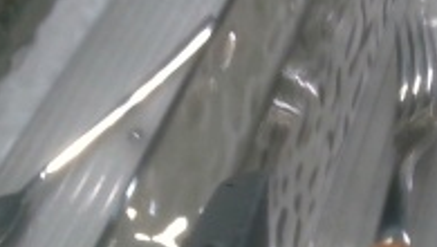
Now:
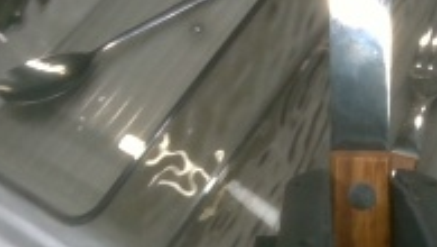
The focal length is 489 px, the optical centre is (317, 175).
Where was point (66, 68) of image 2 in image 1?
out of view
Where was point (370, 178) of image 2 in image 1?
moved
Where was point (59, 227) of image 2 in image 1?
out of view
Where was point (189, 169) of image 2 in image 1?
out of view
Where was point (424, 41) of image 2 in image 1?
[398, 89]
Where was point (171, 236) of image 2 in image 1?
out of view
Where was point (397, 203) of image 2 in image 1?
on the gripper
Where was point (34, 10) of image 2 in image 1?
out of view
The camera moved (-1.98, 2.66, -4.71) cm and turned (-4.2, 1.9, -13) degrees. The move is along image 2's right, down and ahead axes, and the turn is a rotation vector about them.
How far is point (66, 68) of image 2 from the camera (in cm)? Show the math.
In image 1: out of view, so can't triangulate
Estimated depth ≈ 26.5 cm
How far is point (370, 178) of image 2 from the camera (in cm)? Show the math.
In image 1: it moved, so can't triangulate
Estimated depth ≈ 8.7 cm
